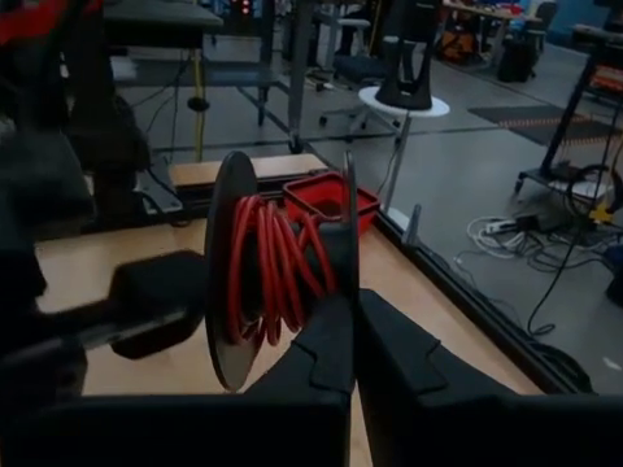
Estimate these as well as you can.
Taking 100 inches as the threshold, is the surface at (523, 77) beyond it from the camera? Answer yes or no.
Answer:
yes
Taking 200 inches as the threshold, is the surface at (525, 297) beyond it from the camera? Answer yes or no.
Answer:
no
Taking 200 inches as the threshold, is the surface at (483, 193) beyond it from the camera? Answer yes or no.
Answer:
no
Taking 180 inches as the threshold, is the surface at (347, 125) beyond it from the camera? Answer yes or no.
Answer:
no
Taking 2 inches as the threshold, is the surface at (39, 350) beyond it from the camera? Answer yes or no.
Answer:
yes
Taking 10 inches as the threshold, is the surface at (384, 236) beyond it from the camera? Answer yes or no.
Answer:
yes
